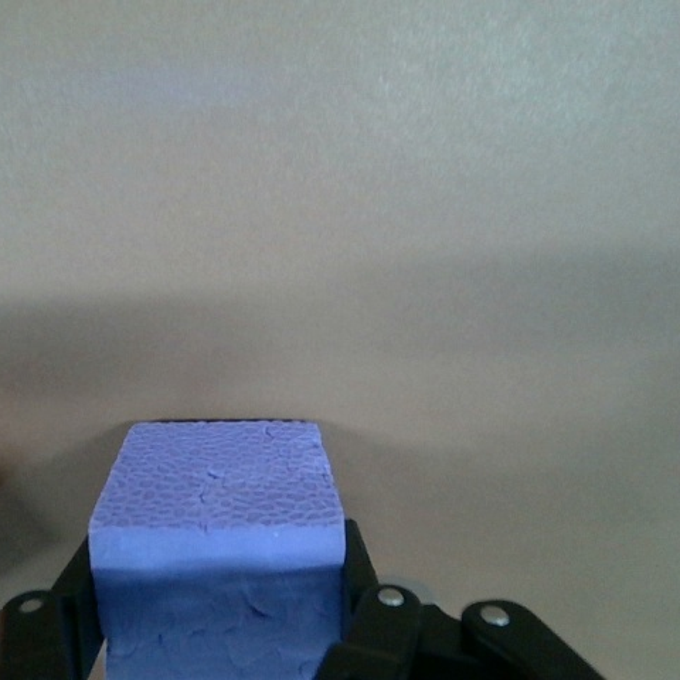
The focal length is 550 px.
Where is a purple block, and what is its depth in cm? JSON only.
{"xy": [217, 524], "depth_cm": 12.6}
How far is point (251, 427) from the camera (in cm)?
17.2
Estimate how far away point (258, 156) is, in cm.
16.1
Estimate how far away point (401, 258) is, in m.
0.169
